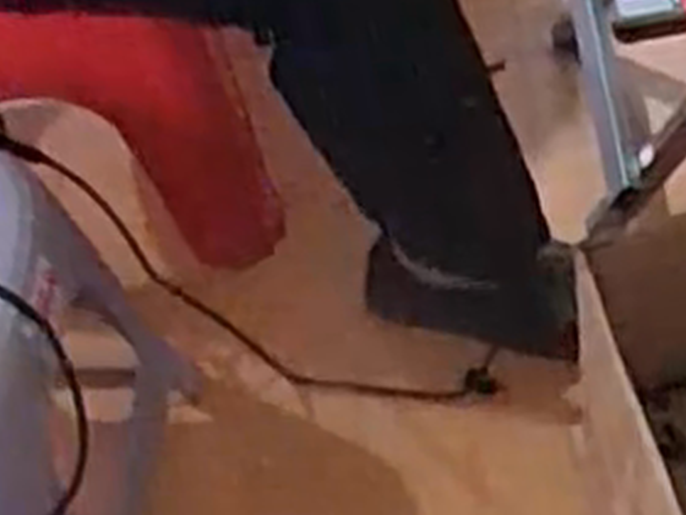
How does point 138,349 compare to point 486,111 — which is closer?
point 486,111

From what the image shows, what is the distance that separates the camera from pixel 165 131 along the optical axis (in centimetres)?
117.6

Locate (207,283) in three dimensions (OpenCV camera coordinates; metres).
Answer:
(-0.109, 0.022, 1.267)

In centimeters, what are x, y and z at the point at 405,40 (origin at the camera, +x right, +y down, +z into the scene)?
(4.3, -14.5, 104.9)

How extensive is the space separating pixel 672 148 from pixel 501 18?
290 millimetres

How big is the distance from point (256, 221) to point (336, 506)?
23.0cm

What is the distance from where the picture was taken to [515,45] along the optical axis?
142.1 centimetres

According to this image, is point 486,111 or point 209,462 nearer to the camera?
point 486,111

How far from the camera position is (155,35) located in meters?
1.095

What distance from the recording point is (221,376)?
4.120 feet

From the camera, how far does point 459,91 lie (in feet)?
3.521

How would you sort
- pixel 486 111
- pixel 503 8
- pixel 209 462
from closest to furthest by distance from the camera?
pixel 486 111 < pixel 209 462 < pixel 503 8

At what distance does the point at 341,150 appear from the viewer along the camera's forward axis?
3.767 ft

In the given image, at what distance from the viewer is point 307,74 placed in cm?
108.9

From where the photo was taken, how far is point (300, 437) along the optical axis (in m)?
1.231

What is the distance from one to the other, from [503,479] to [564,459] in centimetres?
5.0

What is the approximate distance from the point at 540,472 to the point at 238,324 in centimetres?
28.1

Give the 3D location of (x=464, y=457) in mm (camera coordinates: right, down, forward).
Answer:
(93, 152, 1169)

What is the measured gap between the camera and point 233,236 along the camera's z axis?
1.242m

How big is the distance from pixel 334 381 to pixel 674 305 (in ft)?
0.916

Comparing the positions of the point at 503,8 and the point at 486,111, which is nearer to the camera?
the point at 486,111

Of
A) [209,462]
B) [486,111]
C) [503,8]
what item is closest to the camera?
[486,111]

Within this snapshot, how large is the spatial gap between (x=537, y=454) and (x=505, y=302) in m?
0.120
